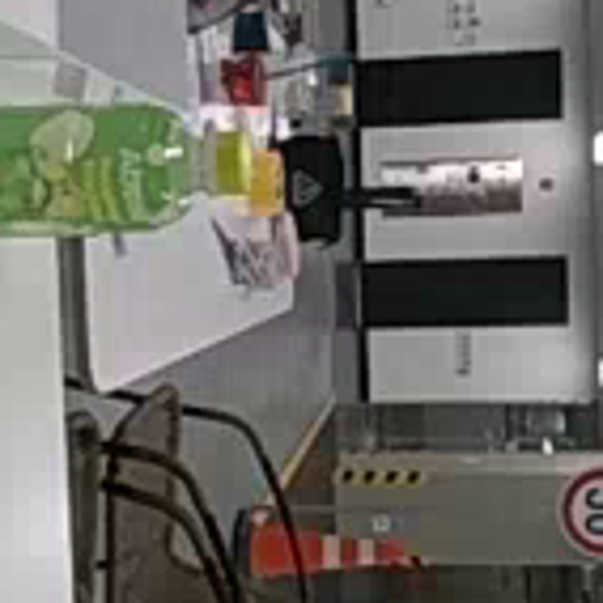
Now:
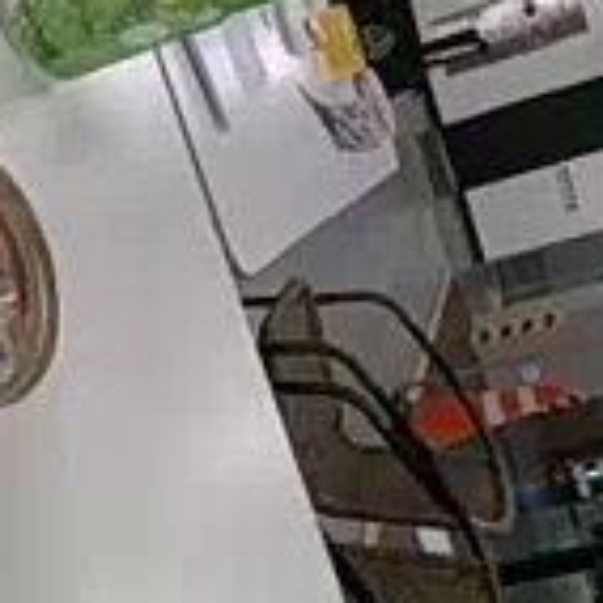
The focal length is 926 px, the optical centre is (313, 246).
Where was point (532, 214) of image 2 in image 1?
[425, 369]
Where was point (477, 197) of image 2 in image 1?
[377, 338]
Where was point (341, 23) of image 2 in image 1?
[273, 168]
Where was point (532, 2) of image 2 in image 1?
[477, 171]
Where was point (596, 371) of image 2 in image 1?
[440, 541]
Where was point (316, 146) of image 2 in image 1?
[211, 280]
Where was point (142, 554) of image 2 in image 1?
out of view
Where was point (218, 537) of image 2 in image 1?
out of view
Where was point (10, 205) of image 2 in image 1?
out of view
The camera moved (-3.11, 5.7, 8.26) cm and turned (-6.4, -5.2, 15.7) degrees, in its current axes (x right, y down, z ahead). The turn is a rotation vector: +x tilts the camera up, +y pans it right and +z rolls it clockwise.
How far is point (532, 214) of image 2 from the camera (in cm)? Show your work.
Same point in image 1: (425, 369)
Lens distortion: small
Without the rotation = (425, 369) rotated by (6.4, 5.2, -15.7) degrees = (525, 221)
Disparity in x = 525 - 532 = -7 px, too small to triangulate
Depth ≈ 755.9 cm
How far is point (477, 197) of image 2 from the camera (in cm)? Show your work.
Same point in image 1: (377, 338)
Lens distortion: small
Without the rotation = (377, 338) rotated by (6.4, 5.2, -15.7) degrees = (469, 204)
Disparity in x = 469 - 477 = -8 px, too small to triangulate
Depth ≈ 767.0 cm
